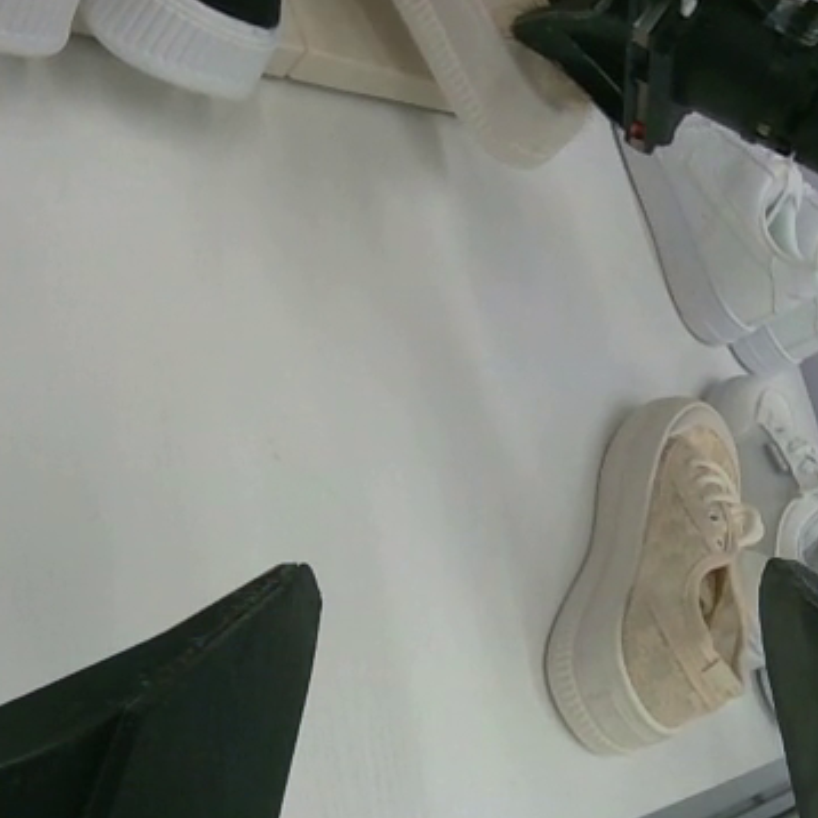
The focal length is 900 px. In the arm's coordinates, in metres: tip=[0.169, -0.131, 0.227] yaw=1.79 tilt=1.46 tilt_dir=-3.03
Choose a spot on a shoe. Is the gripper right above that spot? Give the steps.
Shoe: at (652, 638)
Spot straight below the gripper: (42, 777)
Error right in the picture: about 0.244 m
Error up in the picture: about 0.097 m
Picture right, in the arm's axes = (cos(yaw), sin(yaw)) = (cos(1.79), sin(1.79)) = (-0.217, 0.976)
Picture up, in the arm's axes = (-sin(yaw), cos(yaw)) = (-0.976, -0.217)
Move = error right * picture right + error up * picture up = 0.244 * (-0.217, 0.976) + 0.097 * (-0.976, -0.217) = (-0.148, 0.217) m
Target = tip + move = (0.169, -0.131) + (-0.148, 0.217) = (0.021, 0.086) m
Distance to move = sqrt((-0.148)^2 + 0.217^2) = 0.263 m
Lined up (within 0.02 m)? 0.263 >= 0.02, so no
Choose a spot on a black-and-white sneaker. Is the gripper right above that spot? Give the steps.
Black-and-white sneaker: at (181, 1)
Spot straight below the gripper: (42, 777)
Error right in the picture: about -0.055 m, after correcting for the viewing angle (in raw pixels, the point is right of the landing spot)
Error up in the picture: about 0.258 m
Picture right, in the arm's axes = (cos(yaw), sin(yaw)) = (cos(1.79), sin(1.79)) = (-0.217, 0.976)
Picture up, in the arm's axes = (-sin(yaw), cos(yaw)) = (-0.976, -0.217)
Move = error right * picture right + error up * picture up = -0.055 * (-0.217, 0.976) + 0.258 * (-0.976, -0.217) = (-0.240, -0.110) m
Target = tip + move = (0.169, -0.131) + (-0.240, -0.110) = (-0.071, -0.241) m
Distance to move = sqrt((-0.240)^2 + (-0.110)^2) = 0.264 m
Lined up (within 0.02 m)? 0.264 >= 0.02, so no
